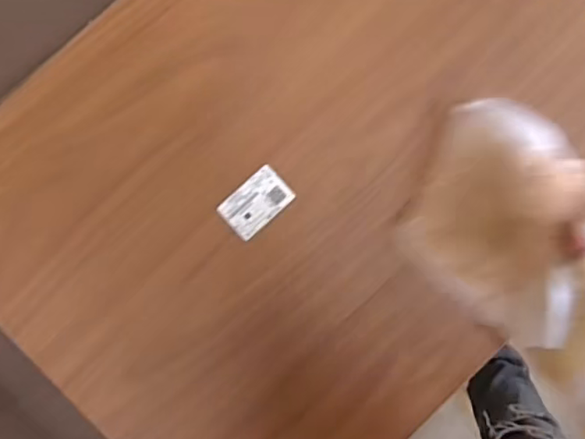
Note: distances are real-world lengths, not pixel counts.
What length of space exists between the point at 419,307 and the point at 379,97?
0.194 metres

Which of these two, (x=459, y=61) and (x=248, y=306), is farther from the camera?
(x=248, y=306)

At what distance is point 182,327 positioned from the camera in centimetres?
54.6

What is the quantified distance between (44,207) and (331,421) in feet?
1.040

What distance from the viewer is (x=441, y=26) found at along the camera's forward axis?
48.8 cm

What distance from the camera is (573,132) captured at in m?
0.485

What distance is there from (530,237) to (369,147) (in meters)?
0.170

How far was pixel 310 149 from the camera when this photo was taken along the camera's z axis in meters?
0.517

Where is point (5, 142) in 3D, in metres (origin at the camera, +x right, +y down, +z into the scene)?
(-0.245, -0.071, 0.545)

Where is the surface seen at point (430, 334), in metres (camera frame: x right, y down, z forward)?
(0.128, 0.103, 0.515)

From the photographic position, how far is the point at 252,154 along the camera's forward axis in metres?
0.527

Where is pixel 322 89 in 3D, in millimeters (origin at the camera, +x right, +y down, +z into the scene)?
(30, -120, 514)

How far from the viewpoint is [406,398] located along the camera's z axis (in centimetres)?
52.3

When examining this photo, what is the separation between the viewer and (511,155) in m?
0.401

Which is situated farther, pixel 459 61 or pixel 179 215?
pixel 179 215

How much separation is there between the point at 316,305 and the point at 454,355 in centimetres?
13.3

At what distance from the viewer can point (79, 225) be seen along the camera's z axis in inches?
21.52

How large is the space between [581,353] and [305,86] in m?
0.319

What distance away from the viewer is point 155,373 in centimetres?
54.9

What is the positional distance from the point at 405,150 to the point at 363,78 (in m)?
0.076
